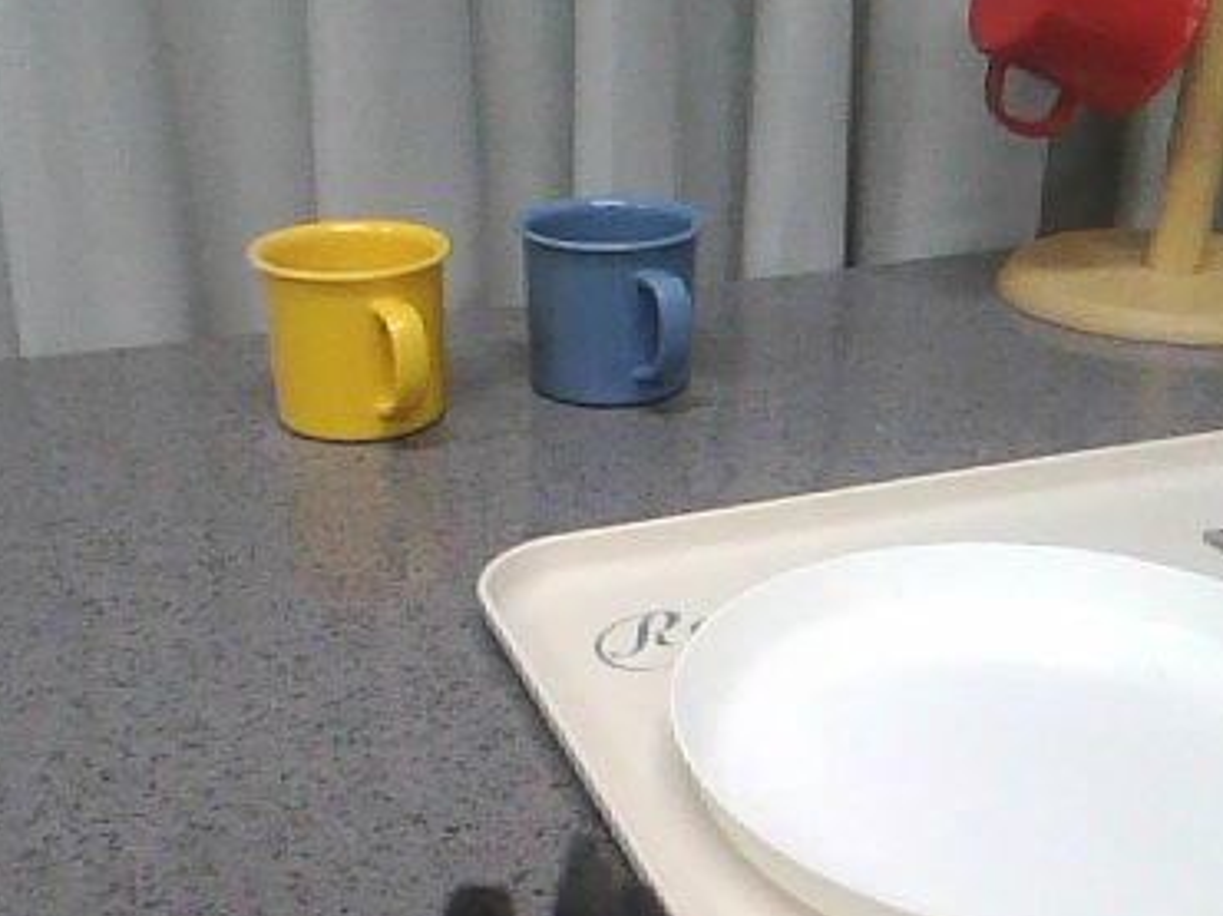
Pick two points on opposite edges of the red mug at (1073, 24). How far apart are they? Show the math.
Actual span ~ 9.2 cm
Opposite edges: (970, 24), (1201, 24)
Apparent span = 1201 - 970 = 231 px
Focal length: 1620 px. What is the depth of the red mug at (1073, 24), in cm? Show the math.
Distance = focal length * actual span / apparent span = 1620 * 9.2 / 231 = 64.5 cm
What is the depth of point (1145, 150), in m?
0.849
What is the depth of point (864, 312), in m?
0.756
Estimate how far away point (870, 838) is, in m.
0.383
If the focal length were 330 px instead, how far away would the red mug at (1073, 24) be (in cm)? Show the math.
Distance = focal length * actual span / apparent span = 330 * 9.2 / 231 = 13.1 cm
